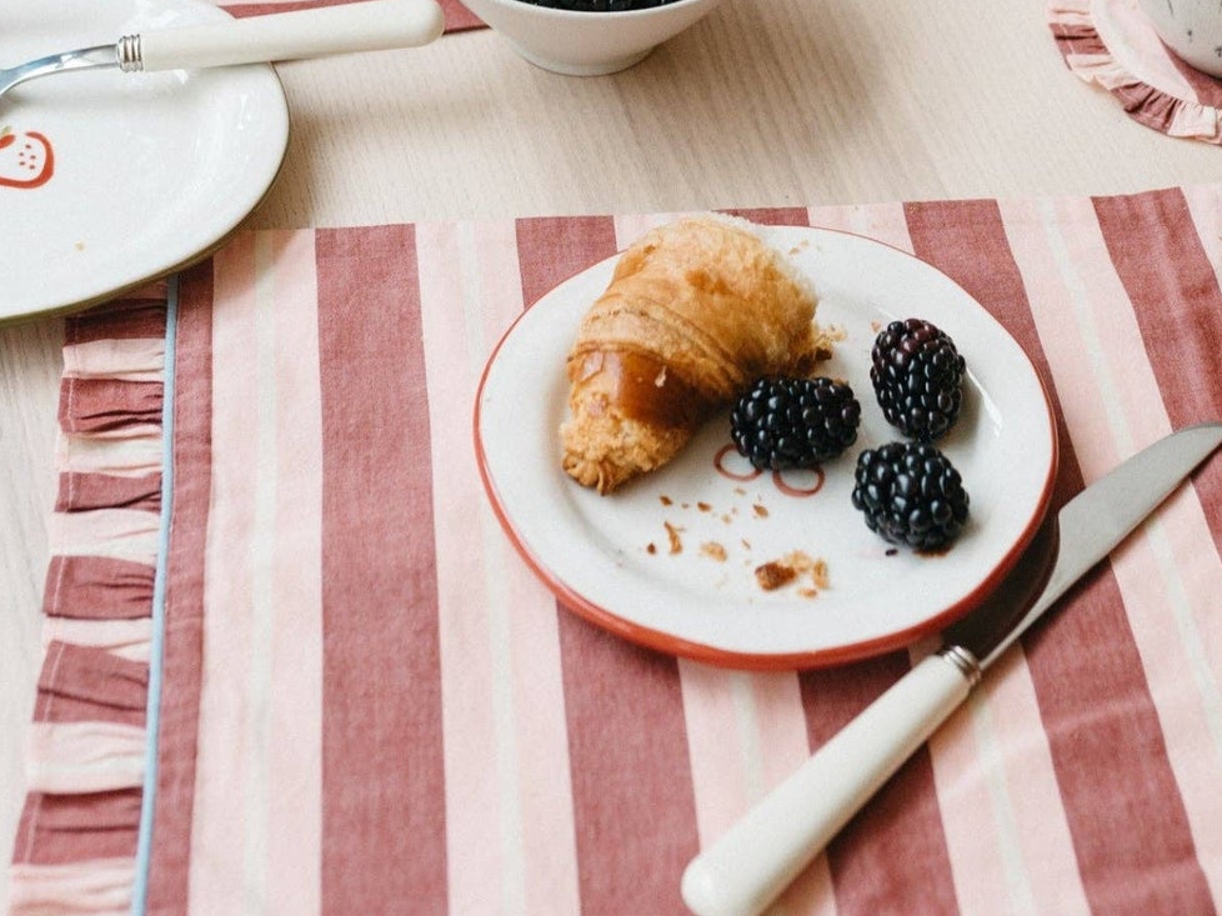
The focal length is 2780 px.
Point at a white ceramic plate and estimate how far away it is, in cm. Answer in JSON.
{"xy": [769, 506], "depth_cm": 79.7}
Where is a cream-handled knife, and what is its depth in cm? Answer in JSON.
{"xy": [930, 690], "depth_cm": 75.0}
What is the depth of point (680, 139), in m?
0.938
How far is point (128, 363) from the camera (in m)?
0.836
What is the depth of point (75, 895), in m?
0.715
